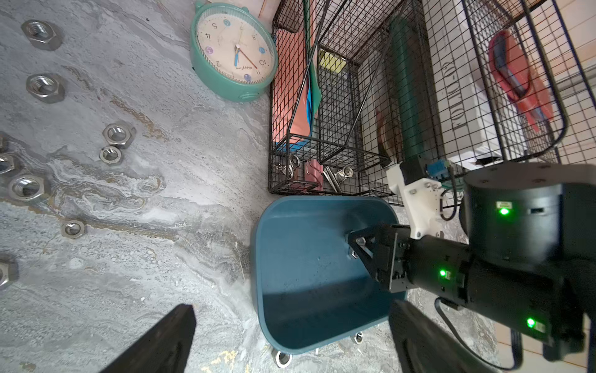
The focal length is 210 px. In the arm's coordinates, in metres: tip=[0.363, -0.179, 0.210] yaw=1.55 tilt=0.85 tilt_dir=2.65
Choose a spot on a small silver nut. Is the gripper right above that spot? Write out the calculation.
Small silver nut: at (110, 154)
Spot straight below the gripper: (221, 272)
Gap right in the image ≈ -0.130 m
Gap up in the image ≈ 0.122 m
Image right, in the arm's axes = (cos(yaw), sin(yaw)) = (cos(1.55), sin(1.55)) = (0.021, 1.000)
Image up, in the arm's axes = (-sin(yaw), cos(yaw)) = (-1.000, 0.021)
Move = gap right × image right + gap up × image up = -0.130 × (0.021, 1.000) + 0.122 × (-1.000, 0.021) = (-0.125, -0.127) m
Target = tip + move = (0.363, -0.179) + (-0.125, -0.127) = (0.238, -0.306) m
Distance to move = √((-0.125)² + (-0.127)²) = 0.178 m
Lined up (within 0.02 m)? 0.178 ≥ 0.02, so no
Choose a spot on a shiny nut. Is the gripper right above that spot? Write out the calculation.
Shiny nut: at (116, 131)
Spot straight below the gripper: (221, 272)
Gap right in the image ≈ -0.127 m
Gap up in the image ≈ 0.146 m
Image right, in the arm's axes = (cos(yaw), sin(yaw)) = (cos(1.55), sin(1.55)) = (0.021, 1.000)
Image up, in the arm's axes = (-sin(yaw), cos(yaw)) = (-1.000, 0.021)
Move = gap right × image right + gap up × image up = -0.127 × (0.021, 1.000) + 0.146 × (-1.000, 0.021) = (-0.149, -0.124) m
Target = tip + move = (0.363, -0.179) + (-0.149, -0.124) = (0.214, -0.303) m
Distance to move = √((-0.149)² + (-0.124)²) = 0.194 m
Lined up (within 0.02 m)? 0.194 ≥ 0.02, so no
